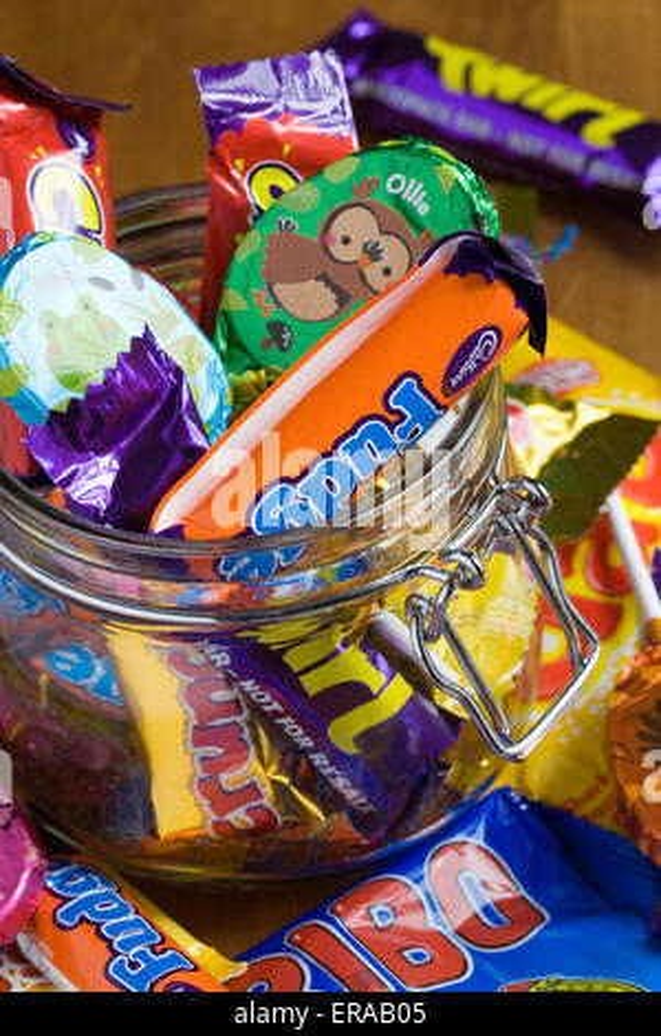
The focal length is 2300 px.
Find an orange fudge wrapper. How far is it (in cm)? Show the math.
Pixel: (364, 389)
Edges: (153, 530), (527, 261)
Size in the image = √((527 - 153)² + (530 - 261)²) = 461 px
Real size ≈ 8.8 cm
Depth = focal length × real size / size in the image = 2300 × 8.8 / 461 = 43.9 cm
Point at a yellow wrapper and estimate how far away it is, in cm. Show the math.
Pixel: (194, 746)
Edges: (142, 633), (243, 860)
Size in the image = √((243 - 142)² + (860 - 633)²) = 248 px
Real size ≈ 5.2 cm
Depth = focal length × real size / size in the image = 2300 × 5.2 / 248 = 48.2 cm
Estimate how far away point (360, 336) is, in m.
0.441
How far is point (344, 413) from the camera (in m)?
0.444
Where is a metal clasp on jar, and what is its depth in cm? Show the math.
Pixel: (472, 576)
Edges: (501, 481), (501, 754)
Size in the image = 754 - 481 = 273 px
Real size ≈ 5.7 cm
Depth = focal length × real size / size in the image = 2300 × 5.7 / 273 = 48.0 cm
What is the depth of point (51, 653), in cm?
49.2
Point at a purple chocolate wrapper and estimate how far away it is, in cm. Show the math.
Pixel: (347, 724)
Edges: (232, 640), (432, 799)
Size in the image = √((432 - 232)² + (799 - 640)²) = 256 px
Real size ≈ 5.3 cm
Depth = focal length × real size / size in the image = 2300 × 5.3 / 256 = 47.6 cm
